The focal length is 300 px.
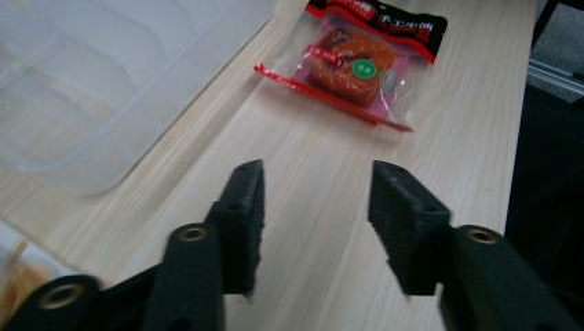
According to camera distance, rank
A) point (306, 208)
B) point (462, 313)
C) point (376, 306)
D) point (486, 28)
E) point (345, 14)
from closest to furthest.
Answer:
point (462, 313)
point (376, 306)
point (306, 208)
point (345, 14)
point (486, 28)

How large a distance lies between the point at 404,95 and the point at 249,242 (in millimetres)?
192

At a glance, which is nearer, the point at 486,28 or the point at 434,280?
the point at 434,280

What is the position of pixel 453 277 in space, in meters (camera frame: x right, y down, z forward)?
(0.037, 0.025, 0.067)

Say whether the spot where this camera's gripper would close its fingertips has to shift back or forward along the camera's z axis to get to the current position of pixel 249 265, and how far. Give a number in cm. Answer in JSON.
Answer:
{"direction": "back", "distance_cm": 3.9}

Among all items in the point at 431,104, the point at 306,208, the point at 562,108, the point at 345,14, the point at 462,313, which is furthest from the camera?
the point at 562,108

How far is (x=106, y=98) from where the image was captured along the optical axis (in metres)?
0.21

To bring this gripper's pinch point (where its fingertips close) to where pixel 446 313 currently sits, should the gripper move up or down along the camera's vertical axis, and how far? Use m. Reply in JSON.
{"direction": "down", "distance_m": 0.027}

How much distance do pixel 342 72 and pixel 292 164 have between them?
0.07 m

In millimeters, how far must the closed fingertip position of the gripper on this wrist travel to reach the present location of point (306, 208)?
69

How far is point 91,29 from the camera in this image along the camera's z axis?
240mm

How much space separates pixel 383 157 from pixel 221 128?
0.11m

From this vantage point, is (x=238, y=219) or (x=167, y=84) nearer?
(x=238, y=219)

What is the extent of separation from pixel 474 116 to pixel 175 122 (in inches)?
8.47

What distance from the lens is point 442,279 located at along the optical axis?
0.241ft

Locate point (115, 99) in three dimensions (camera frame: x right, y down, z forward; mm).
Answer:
(-126, -47, 211)

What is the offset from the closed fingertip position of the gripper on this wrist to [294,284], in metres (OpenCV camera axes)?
(-0.009, 0.056, 0.047)

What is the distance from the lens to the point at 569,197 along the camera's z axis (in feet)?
0.78

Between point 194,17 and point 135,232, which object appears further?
point 194,17

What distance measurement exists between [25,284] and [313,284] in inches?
5.55

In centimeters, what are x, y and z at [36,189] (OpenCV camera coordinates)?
(-15.4, 1.4, 17.9)

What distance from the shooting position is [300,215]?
0.18 metres

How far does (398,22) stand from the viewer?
250 mm

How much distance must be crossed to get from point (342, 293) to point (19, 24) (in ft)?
1.03

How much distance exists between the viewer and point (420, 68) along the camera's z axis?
0.784 ft

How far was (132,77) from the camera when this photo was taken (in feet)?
0.72

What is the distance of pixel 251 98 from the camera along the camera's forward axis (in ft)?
0.71
